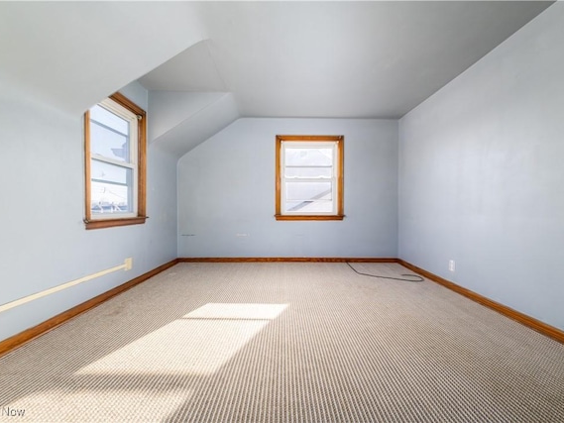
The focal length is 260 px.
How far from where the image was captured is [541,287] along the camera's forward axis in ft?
5.97

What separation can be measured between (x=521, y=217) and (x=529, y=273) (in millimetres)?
419

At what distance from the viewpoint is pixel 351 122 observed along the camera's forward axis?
4189mm

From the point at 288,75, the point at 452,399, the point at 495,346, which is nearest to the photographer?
the point at 452,399

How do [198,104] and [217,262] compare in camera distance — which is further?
[217,262]

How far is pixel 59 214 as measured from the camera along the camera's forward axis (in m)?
1.97

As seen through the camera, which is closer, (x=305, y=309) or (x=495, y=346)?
(x=495, y=346)

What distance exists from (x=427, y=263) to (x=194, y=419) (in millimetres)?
3127

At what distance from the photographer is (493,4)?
5.70 ft

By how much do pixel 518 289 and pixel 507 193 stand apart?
2.47 feet

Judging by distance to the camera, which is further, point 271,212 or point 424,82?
point 271,212

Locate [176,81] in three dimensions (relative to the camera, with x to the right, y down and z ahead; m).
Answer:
(-1.17, -1.45, 2.97)

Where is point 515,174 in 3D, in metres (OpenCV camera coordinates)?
(1.83, -0.29, 2.04)

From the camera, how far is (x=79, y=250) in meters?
2.16

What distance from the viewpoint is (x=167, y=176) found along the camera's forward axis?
381 cm

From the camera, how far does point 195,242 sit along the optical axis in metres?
4.22

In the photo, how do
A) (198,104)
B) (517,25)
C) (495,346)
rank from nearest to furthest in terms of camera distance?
(495,346), (517,25), (198,104)

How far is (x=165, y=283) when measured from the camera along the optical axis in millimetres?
3019

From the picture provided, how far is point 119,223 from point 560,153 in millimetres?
3607

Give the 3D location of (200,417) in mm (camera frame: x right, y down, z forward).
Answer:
(-328, 834, 1073)

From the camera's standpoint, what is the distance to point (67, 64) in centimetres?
173

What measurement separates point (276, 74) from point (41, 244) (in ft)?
8.07

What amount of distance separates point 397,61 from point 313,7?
1105mm
